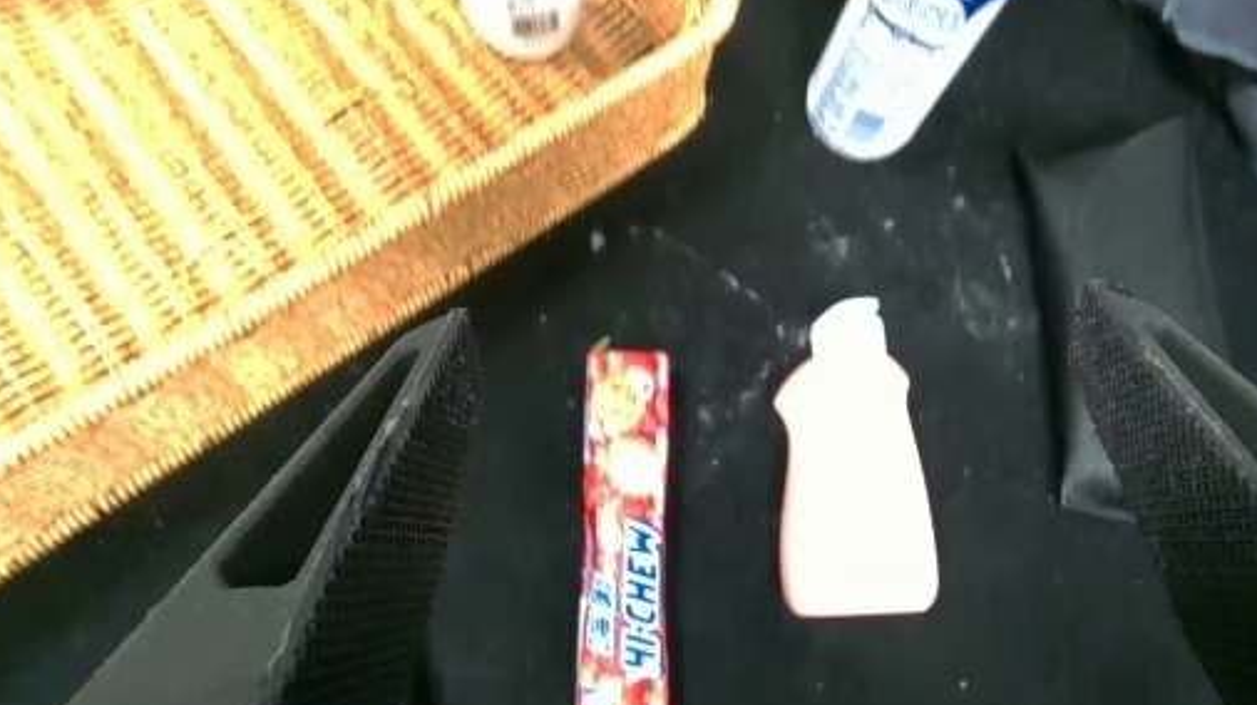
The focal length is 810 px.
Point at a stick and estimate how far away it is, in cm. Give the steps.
Position in the image: (632, 537)
Endpoints: (586, 544), (665, 545)
Apparent size = √((665 − 586)² + (545 − 544)²) = 79 px
Real size ≈ 2.7 cm
Depth = focal length × real size ÷ apparent size = 810 × 2.7 ÷ 79 = 27.7 cm
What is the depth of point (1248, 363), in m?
0.359
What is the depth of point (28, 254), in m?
0.279
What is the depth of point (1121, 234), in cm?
32.8
